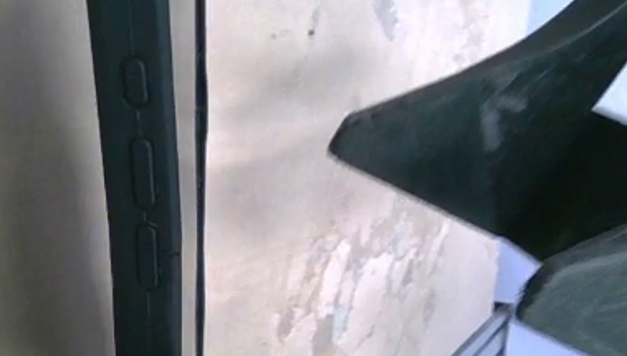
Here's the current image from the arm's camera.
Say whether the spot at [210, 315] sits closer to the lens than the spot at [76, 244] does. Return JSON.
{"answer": false}
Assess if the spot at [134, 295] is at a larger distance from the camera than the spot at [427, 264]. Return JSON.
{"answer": false}
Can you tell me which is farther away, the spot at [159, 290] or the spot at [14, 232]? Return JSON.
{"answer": "spot at [14, 232]"}
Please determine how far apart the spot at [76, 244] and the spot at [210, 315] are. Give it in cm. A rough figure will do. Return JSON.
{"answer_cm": 8}
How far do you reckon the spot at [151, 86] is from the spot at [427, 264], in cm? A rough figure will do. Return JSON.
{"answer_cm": 42}
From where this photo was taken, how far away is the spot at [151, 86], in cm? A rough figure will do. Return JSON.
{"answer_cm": 10}
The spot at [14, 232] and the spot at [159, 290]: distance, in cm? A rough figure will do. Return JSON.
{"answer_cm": 8}
